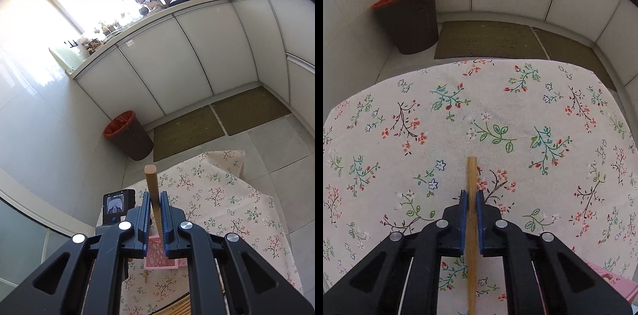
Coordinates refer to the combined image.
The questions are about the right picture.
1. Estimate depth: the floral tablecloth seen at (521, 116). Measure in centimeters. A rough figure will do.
14 cm
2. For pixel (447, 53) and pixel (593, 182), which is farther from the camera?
pixel (447, 53)
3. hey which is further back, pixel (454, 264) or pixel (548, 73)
pixel (548, 73)
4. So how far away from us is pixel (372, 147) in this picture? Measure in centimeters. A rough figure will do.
13 cm
